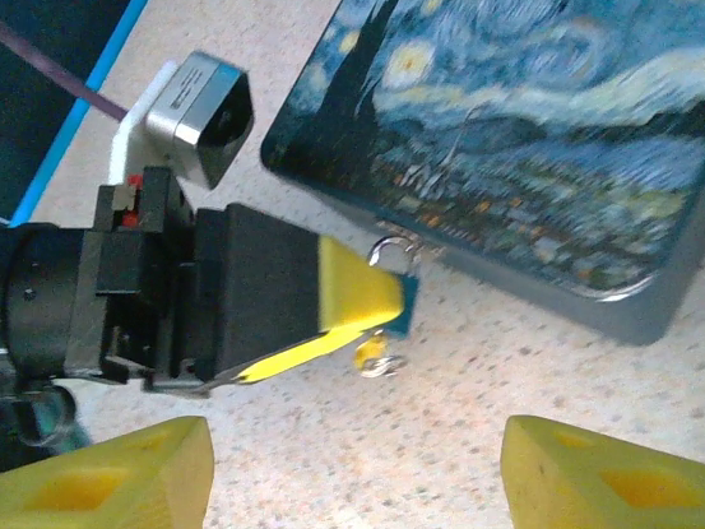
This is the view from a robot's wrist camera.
> Which is closer: the spot at pixel 494,242, the spot at pixel 295,516?
spot at pixel 494,242
> Give the depth of the spot at pixel 516,265 relative to the camera. In millimetres, please. Roughly is fine. Leave out the unit.
149
> Along the viewing direction, how far away is the spot at pixel 625,29 in millimetres? Roughly is fine. Leave out the unit.
152
> What's the camera depth reading for the spot at pixel 443,128 in millimetres? Roughly is fine. Leave out the unit.
179
> In this picture, how far from the camera is the spot at pixel 687,501 in millimetres? Roughly is fine. Leave out the unit.
64
> From where this photo was taken, how far away is the spot at pixel 28,102 in millimetres? Roughly is fine. Leave out the unit.
598
